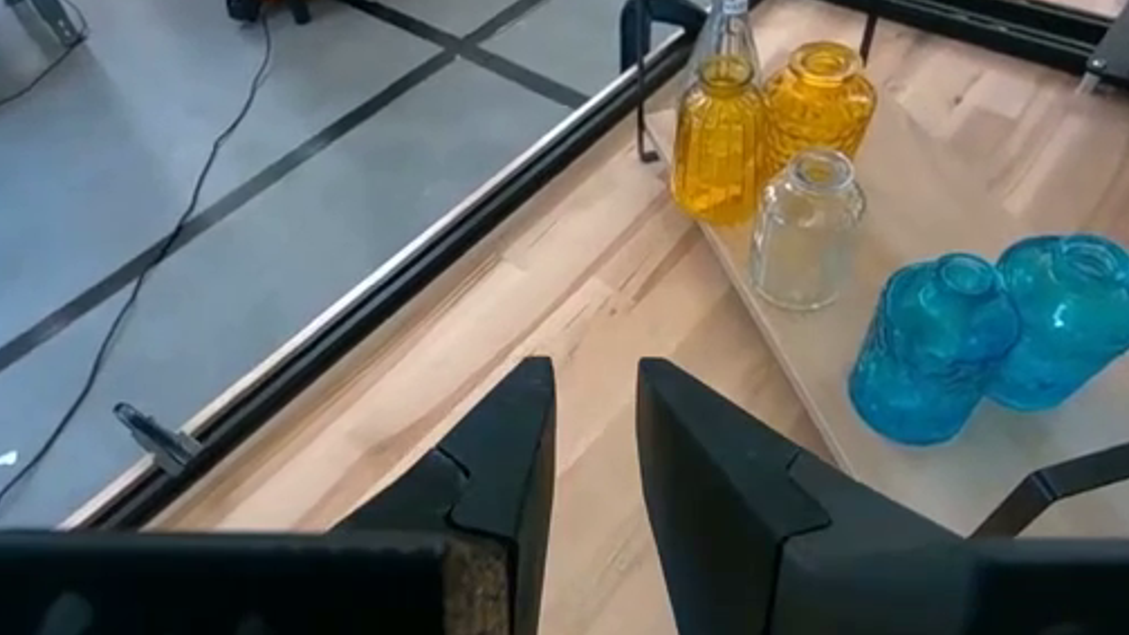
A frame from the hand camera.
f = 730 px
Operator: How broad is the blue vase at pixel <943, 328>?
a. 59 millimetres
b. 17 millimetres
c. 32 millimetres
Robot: a
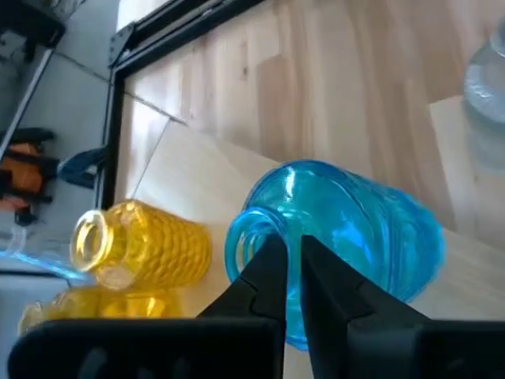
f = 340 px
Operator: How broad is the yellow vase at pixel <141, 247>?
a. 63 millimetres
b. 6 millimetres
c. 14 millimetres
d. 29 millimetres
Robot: a
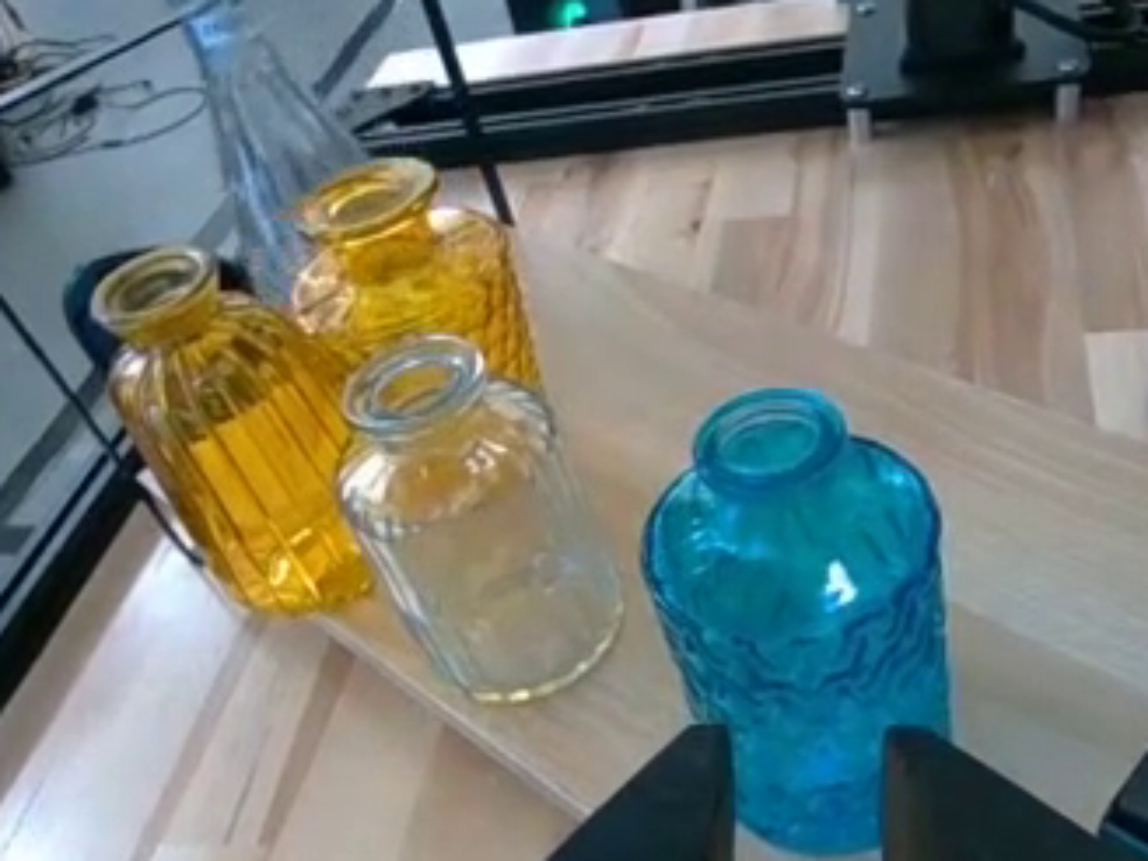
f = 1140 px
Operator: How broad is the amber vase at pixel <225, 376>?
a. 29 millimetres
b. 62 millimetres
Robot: b
